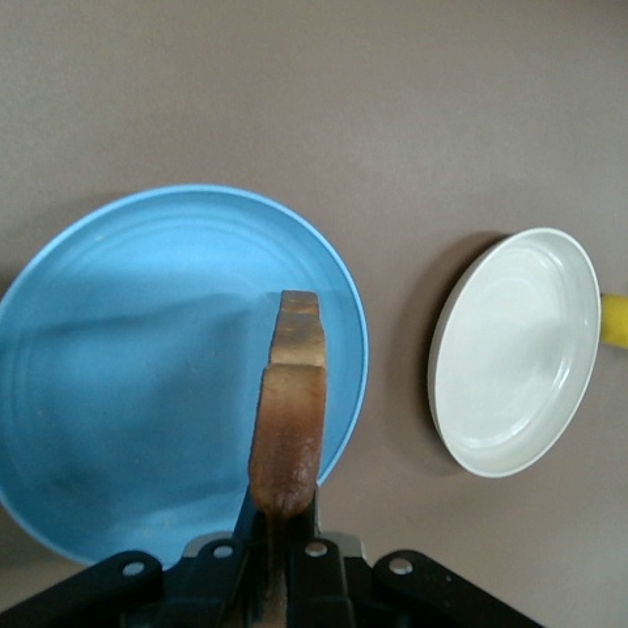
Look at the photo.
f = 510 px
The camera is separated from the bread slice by 143 mm.
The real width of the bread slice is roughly 19 mm.
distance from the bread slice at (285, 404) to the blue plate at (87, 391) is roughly 143 mm
